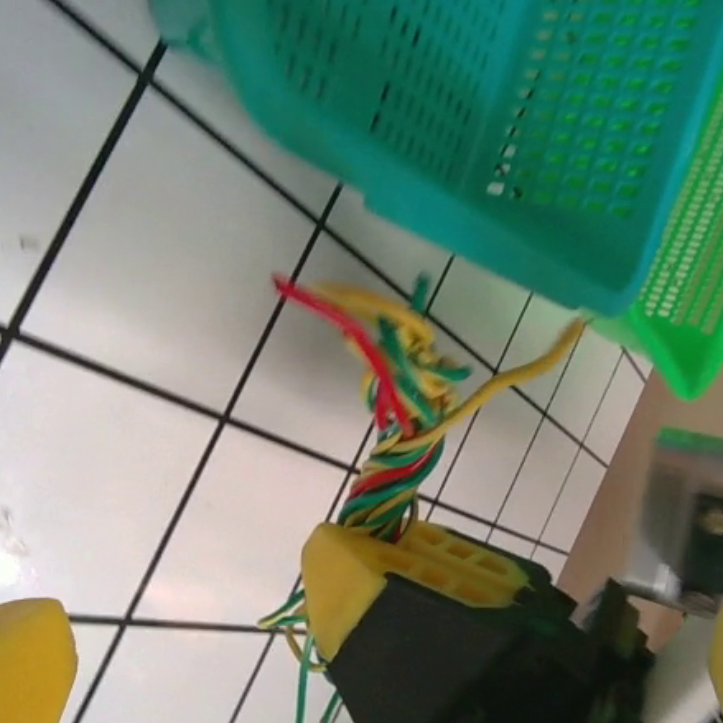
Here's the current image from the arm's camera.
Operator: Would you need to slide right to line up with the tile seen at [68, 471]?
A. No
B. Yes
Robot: A.
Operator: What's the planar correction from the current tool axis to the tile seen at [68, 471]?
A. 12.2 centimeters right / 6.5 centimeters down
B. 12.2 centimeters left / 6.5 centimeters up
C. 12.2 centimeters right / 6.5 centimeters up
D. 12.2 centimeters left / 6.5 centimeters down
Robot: D.
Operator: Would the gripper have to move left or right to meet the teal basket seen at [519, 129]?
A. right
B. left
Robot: A.
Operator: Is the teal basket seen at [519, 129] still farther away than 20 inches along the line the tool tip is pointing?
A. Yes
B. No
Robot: B.
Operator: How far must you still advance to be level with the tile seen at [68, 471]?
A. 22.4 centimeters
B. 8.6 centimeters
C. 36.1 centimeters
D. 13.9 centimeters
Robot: D.
